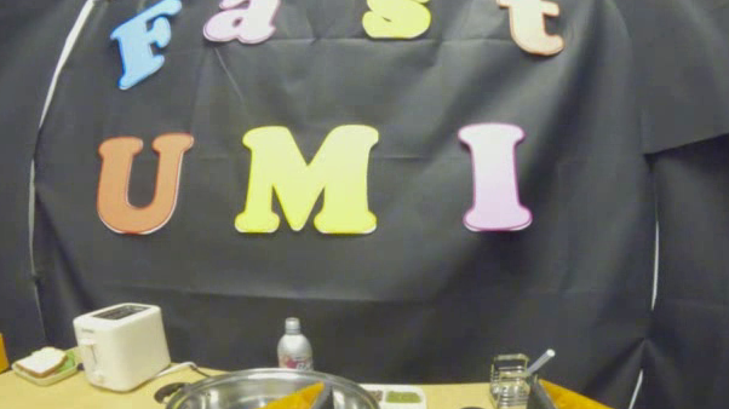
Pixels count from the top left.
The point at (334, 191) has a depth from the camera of 0.973 meters.
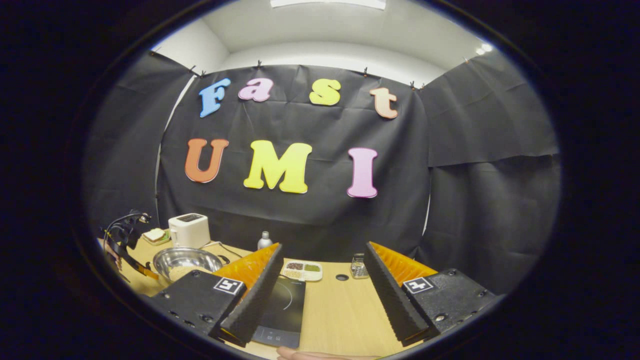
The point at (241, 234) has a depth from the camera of 0.806 meters.
